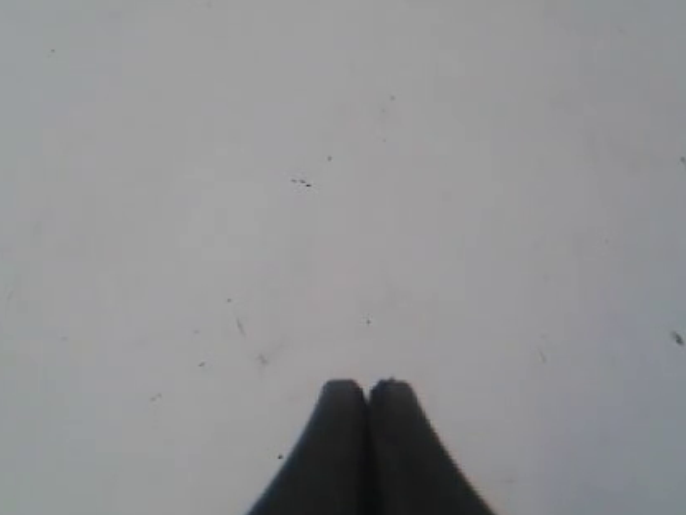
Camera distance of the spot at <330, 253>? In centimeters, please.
27.7 centimeters

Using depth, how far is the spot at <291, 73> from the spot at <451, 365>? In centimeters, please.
16.0 centimeters

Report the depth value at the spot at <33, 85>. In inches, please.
14.4 inches

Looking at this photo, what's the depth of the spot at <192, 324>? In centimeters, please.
26.7 centimeters

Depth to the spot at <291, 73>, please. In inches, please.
13.6 inches

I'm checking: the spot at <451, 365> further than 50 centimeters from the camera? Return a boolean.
false

